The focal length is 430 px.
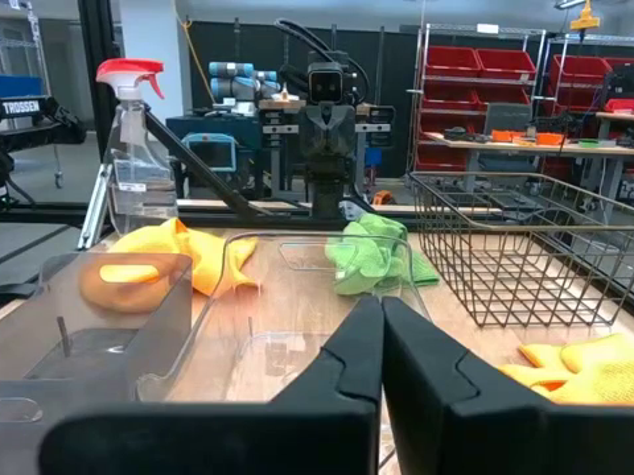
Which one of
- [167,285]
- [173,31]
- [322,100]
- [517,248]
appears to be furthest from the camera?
[173,31]

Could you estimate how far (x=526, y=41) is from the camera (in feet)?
14.217

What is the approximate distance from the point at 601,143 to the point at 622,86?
51.35 inches

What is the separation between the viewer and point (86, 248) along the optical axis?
26.20 inches

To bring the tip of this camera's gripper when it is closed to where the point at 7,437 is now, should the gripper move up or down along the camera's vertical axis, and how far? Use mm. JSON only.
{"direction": "down", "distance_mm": 98}

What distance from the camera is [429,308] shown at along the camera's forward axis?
1.627 ft

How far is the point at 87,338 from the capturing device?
428 millimetres

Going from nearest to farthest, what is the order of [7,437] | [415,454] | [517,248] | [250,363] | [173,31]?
[415,454] < [7,437] < [250,363] < [517,248] < [173,31]

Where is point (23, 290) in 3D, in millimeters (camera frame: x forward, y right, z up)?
(512, -340, -62)

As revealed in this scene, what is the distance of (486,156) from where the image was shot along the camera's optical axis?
3.325 meters

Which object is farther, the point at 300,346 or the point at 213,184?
the point at 213,184

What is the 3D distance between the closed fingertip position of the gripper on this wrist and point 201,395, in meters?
0.289

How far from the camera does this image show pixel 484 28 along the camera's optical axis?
4.303 metres

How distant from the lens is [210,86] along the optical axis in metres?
2.849

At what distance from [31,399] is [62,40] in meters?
5.295

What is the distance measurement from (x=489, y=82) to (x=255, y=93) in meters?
2.718

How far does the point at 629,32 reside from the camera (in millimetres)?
4290

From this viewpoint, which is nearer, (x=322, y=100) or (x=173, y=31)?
(x=322, y=100)

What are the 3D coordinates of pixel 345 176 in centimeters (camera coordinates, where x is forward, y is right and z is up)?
(73.5, 5.0, 10.5)

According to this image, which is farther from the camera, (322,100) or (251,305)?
(322,100)

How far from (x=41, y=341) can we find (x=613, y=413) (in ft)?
1.519

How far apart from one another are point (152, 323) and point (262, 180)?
2.817 metres

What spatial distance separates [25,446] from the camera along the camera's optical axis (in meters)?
0.262

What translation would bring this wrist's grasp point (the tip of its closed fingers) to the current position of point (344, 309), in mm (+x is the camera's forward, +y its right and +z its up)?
(383, 15, -64)

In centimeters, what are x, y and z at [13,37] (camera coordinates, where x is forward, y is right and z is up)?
(418.6, -284.9, 188.5)

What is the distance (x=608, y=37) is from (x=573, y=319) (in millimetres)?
5229

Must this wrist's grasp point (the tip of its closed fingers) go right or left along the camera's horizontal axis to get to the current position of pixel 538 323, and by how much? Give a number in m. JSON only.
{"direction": "right", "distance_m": 0.230}
